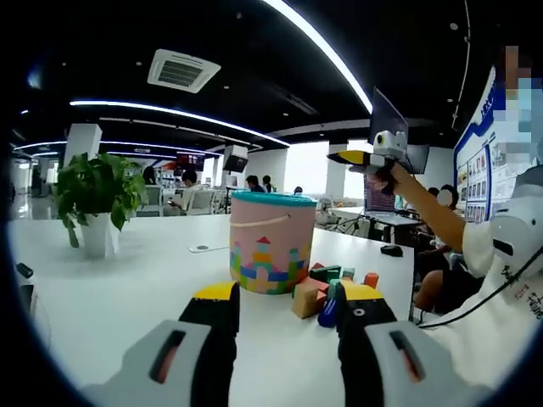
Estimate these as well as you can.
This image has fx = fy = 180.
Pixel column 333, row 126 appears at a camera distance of 14 feet.
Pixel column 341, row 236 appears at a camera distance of 3 feet.
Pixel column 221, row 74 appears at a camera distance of 7 feet.
